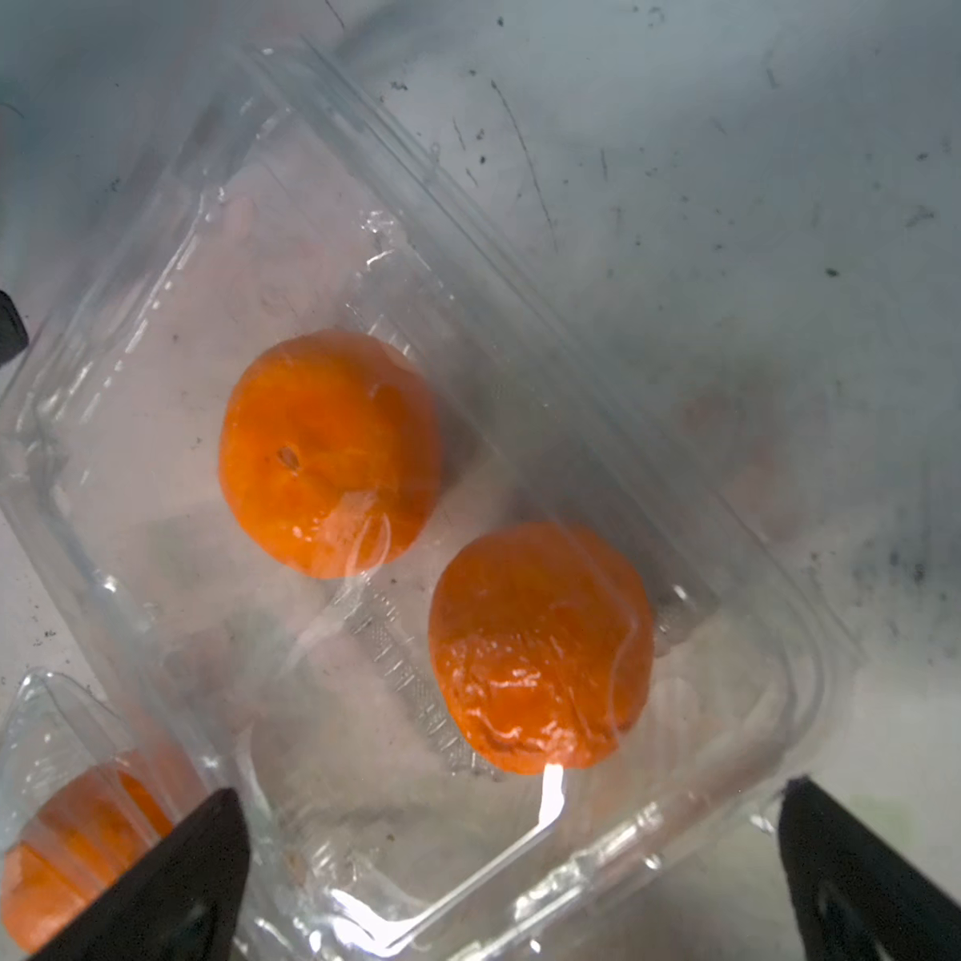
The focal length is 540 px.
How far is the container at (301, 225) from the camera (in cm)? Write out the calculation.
Real size ≈ 30.1 cm
Edges: (86, 253), (625, 890)
Size in the image = √((625 - 86)² + (890 - 253)²) = 834 px
Distance from the camera = focal length × real size / size in the image = 540 × 30.1 / 834 = 19.5 cm
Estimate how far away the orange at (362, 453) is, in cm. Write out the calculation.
Real size ≈ 5.9 cm
Edges: (219, 453), (440, 453)
Size in the image = 440 - 219 = 221 px
Distance from the camera = focal length × real size / size in the image = 540 × 5.9 / 221 = 14.4 cm
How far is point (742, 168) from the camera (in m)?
0.14
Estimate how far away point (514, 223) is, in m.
0.16
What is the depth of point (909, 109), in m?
0.13
